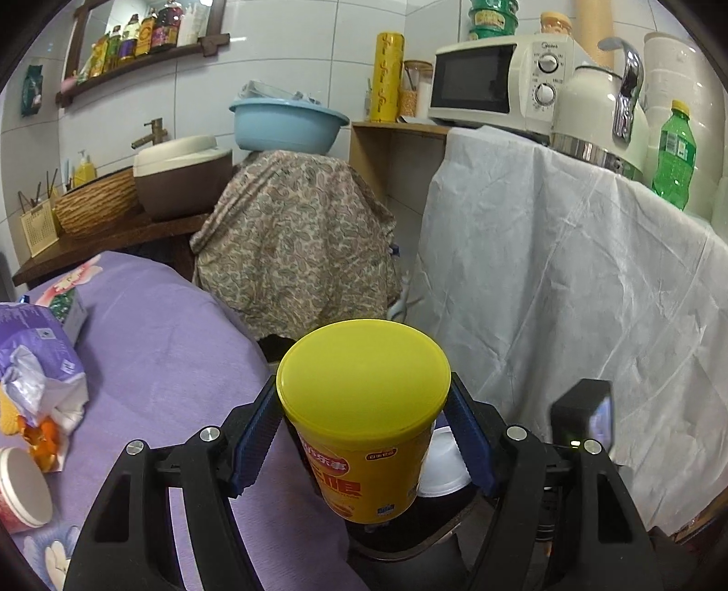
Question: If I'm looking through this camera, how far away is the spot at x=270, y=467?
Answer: 15.0 cm

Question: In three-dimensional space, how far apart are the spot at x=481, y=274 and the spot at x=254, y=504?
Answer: 44.1 cm

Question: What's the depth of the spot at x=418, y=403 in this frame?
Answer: 9.3 cm

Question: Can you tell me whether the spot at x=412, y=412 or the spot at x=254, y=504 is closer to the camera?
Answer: the spot at x=412, y=412

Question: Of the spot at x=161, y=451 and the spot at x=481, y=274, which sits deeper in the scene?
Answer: the spot at x=481, y=274

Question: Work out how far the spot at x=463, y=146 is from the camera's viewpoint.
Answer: 45.3 cm

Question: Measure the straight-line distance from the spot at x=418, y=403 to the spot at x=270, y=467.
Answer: 12.2 cm

